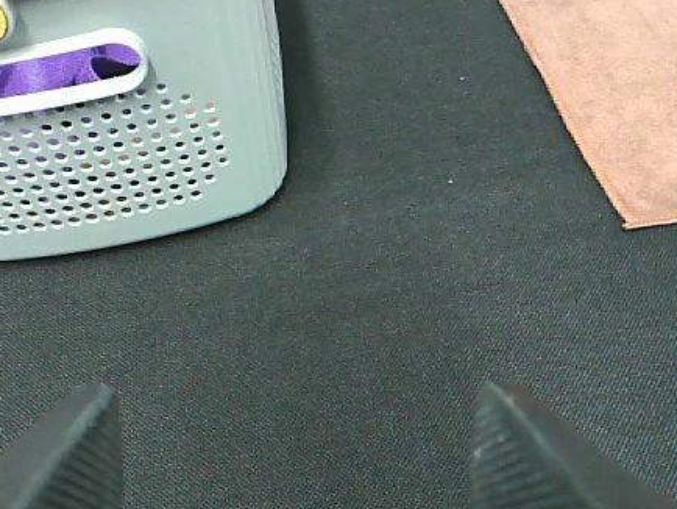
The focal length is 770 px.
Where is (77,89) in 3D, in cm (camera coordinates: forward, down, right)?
(36.5, -7.9, -12.6)

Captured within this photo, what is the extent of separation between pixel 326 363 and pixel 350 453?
2.02 inches

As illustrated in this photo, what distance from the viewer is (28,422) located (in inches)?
15.59

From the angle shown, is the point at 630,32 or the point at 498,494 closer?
the point at 498,494

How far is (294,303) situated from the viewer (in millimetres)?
431

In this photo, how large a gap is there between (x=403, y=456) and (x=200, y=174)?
0.613ft

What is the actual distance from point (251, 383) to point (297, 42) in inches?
11.30

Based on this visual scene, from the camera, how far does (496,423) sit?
11.2 centimetres

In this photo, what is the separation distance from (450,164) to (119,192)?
0.20 meters

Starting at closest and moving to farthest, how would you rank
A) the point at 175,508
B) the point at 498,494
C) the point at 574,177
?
the point at 498,494 → the point at 175,508 → the point at 574,177

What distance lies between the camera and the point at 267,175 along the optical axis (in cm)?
45.7

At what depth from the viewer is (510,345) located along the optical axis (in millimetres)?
406

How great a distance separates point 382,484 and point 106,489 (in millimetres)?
266

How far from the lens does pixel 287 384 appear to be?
400mm

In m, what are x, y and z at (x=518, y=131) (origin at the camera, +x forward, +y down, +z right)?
(0.502, -0.079, 0.115)

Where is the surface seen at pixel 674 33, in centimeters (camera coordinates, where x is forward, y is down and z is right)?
(54.9, -15.3, 23.2)

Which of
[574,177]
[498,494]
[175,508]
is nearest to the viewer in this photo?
[498,494]

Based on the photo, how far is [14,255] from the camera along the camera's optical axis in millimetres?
453

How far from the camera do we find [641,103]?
50.9 centimetres

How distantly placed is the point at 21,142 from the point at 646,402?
33.5 centimetres

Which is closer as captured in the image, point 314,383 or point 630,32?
point 314,383

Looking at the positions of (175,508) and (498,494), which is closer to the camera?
(498,494)

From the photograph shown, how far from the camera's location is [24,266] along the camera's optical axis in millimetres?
461
